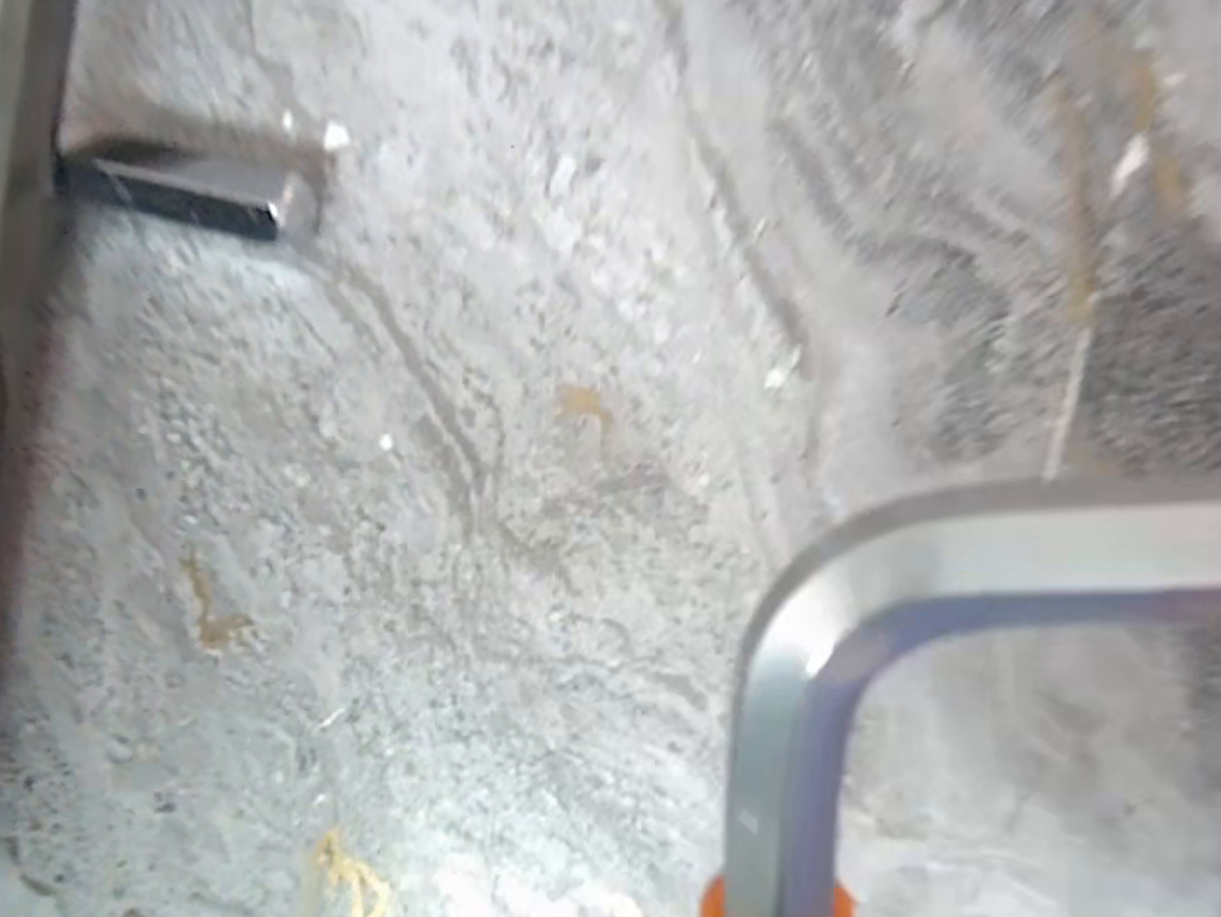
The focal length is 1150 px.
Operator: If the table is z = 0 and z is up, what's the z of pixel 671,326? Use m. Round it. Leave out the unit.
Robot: 0.00
